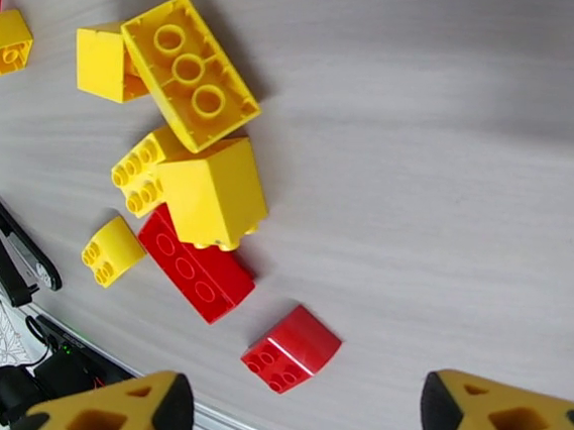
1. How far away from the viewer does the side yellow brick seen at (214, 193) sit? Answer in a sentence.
The distance between the lens and the side yellow brick seen at (214, 193) is 6.6 inches.
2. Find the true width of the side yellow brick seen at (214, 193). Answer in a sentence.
The width of the side yellow brick seen at (214, 193) is 1.7 inches.
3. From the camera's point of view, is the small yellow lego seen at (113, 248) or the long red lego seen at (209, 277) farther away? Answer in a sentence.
Of the long red lego seen at (209, 277) and the small yellow lego seen at (113, 248), the one sitting further away is the small yellow lego.
